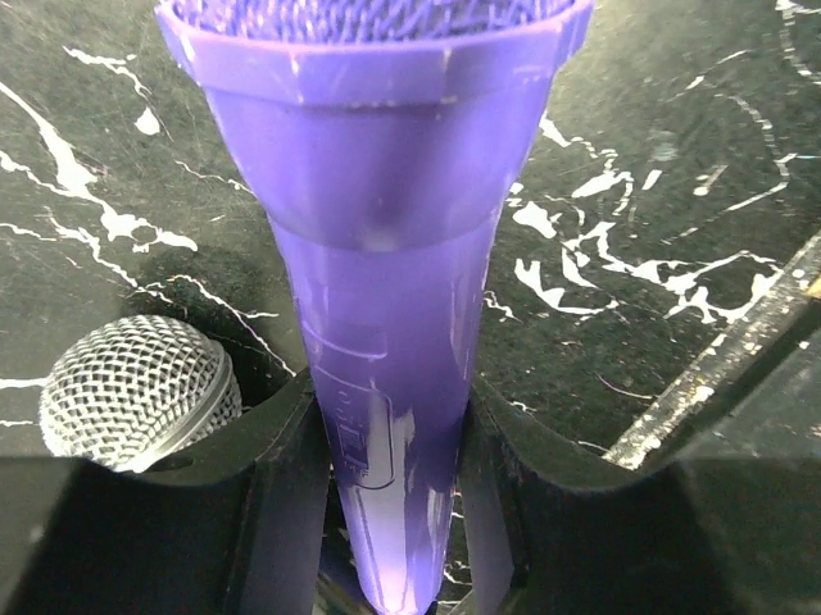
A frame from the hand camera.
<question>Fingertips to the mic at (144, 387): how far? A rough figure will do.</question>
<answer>approx 3 in</answer>
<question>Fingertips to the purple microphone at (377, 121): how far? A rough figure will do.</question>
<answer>approx 4 in</answer>
